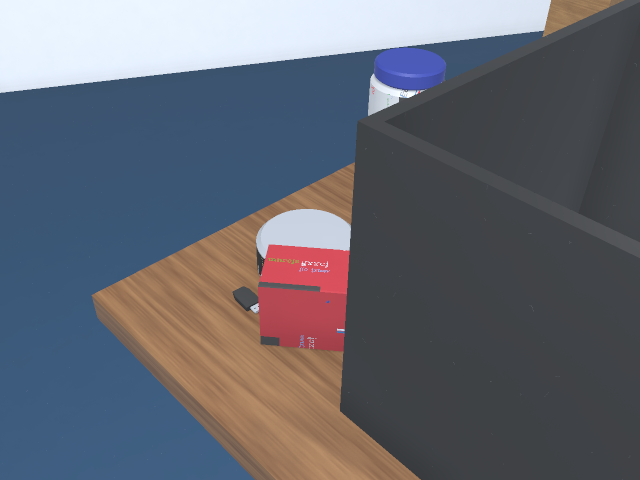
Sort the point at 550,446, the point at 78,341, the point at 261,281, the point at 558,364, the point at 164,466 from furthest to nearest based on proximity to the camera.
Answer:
the point at 78,341 → the point at 164,466 → the point at 261,281 → the point at 550,446 → the point at 558,364

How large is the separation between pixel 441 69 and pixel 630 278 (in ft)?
1.21

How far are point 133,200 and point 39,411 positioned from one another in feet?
2.75

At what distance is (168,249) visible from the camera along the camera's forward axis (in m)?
1.94

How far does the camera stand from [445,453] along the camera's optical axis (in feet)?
1.23

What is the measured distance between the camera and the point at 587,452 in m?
0.29

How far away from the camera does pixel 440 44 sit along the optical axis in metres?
3.26

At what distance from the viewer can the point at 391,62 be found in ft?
1.90

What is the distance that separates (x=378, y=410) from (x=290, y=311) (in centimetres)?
10.0

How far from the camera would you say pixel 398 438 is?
0.41m

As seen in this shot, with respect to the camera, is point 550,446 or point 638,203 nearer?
point 550,446

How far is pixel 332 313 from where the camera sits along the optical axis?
46.7cm

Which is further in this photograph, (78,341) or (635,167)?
(78,341)

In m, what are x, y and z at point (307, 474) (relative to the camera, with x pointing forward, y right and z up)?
(0.409, -0.008, -0.146)

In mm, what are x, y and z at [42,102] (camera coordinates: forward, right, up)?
(2675, -1132, 561)

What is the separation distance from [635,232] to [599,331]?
33.3cm

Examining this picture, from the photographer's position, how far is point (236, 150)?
2.40 m
